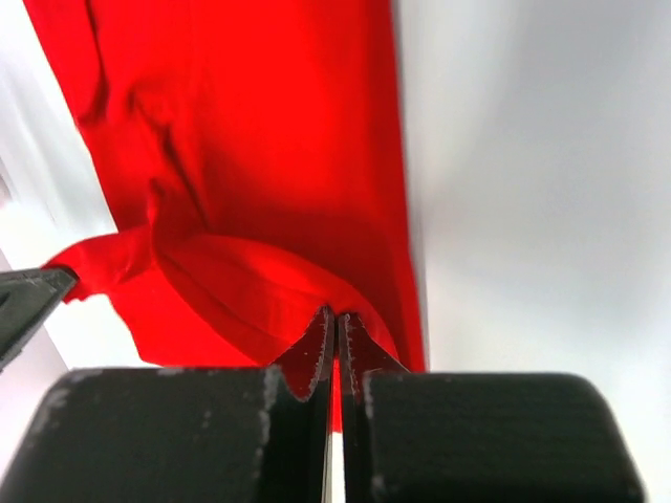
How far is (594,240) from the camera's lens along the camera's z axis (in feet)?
0.497

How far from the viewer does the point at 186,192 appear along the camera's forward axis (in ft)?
0.804

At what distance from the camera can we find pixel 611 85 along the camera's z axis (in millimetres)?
129

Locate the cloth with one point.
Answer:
(262,283)

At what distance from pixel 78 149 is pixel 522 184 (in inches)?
13.60

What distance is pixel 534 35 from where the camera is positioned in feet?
0.440

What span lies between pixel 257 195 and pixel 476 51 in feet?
0.414

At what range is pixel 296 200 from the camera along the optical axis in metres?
0.208

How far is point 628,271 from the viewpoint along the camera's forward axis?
0.150 meters

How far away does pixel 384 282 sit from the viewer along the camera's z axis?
0.674 feet

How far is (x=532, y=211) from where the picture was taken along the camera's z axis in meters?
0.160

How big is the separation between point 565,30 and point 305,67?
10.5 cm

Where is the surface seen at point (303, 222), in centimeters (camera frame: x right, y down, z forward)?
(-2.0, -1.6, 20.9)

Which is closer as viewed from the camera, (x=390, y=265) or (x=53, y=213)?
(x=390, y=265)

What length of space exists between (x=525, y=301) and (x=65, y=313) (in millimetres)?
636

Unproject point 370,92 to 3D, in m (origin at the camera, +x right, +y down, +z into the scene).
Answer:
(0.012, -0.070, 0.176)

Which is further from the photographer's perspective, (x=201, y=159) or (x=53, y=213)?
(x=53, y=213)

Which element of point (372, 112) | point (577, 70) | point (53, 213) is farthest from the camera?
point (53, 213)
